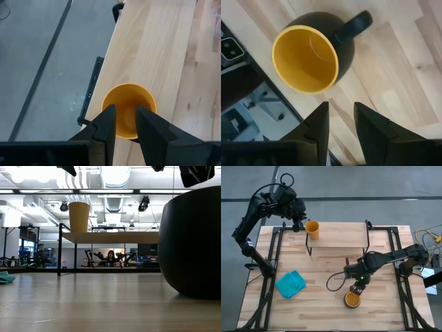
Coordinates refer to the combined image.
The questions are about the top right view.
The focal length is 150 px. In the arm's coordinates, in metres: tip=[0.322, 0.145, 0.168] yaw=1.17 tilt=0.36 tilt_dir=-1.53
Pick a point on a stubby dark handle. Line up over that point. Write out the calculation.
Stubby dark handle: pixel (352, 25)
Going straight down, the gripper lands at: (371, 45)
Gap right in the picture ≈ -0.016 m
Gap up in the picture ≈ 0.044 m
Picture right, in the arm's axes = (cos(yaw), sin(yaw)) = (cos(1.17), sin(1.17)) = (0.390, 0.921)
Picture up, in the arm's axes = (-sin(yaw), cos(yaw)) = (-0.921, 0.390)
Move = gap right * picture right + gap up * picture up = -0.016 * (0.390, 0.921) + 0.044 * (-0.921, 0.390) = (-0.047, 0.002) m
Target = tip + move = (0.322, 0.145) + (-0.047, 0.002) = (0.275, 0.147) m
Length of the move = sqrt((-0.047)^2 + 0.002^2) = 0.047 m
Lined up before the move (within 0.02 m)? 0.047 >= 0.02, so no
